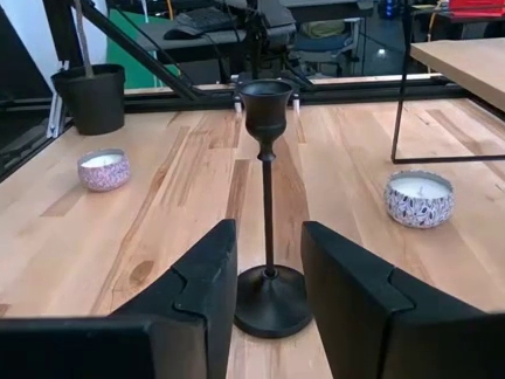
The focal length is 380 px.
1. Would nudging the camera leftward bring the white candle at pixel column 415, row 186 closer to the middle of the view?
no
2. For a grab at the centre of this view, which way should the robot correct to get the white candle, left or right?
right
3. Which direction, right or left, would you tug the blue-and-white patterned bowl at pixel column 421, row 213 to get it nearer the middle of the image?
left
